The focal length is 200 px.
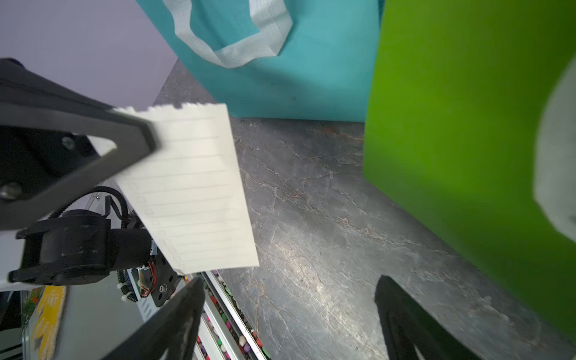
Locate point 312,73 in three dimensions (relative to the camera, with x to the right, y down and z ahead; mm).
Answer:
(22, -91, 194)

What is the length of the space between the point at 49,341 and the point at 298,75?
776 mm

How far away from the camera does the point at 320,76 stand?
0.193m

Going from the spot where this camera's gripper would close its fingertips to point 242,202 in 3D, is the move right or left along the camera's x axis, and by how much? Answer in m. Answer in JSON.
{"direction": "left", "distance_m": 0.029}

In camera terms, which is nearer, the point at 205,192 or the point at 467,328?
the point at 205,192

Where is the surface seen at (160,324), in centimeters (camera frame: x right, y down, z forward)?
(-4.5, 4.8, 7.0)

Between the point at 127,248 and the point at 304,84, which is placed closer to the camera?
the point at 304,84

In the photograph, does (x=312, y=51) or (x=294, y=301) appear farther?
(x=294, y=301)

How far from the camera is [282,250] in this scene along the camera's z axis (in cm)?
25.7

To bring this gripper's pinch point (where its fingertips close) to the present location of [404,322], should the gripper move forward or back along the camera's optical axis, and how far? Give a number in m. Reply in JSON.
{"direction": "back", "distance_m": 0.027}

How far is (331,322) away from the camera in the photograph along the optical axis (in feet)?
0.701

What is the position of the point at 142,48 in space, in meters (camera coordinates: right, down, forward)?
(-0.348, -0.279, 0.476)

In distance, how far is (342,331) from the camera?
0.681ft

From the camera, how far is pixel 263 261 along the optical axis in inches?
10.50

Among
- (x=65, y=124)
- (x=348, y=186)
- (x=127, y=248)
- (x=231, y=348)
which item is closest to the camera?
(x=65, y=124)

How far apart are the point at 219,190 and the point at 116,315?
465 millimetres

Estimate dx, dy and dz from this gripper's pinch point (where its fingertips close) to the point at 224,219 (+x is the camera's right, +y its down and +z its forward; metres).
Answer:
(-0.041, -0.025, 0.032)

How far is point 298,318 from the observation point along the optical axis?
23.1 cm

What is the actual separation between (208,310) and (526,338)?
33.5 cm

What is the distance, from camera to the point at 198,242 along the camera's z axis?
141mm

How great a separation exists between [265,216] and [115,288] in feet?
1.240

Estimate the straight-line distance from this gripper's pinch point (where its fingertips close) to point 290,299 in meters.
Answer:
0.169

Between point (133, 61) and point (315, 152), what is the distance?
19.93 inches

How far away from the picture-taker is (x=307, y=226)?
24.8 centimetres

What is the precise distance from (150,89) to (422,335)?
0.653m

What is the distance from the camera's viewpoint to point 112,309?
398mm

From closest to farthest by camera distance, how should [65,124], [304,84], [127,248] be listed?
[65,124]
[304,84]
[127,248]
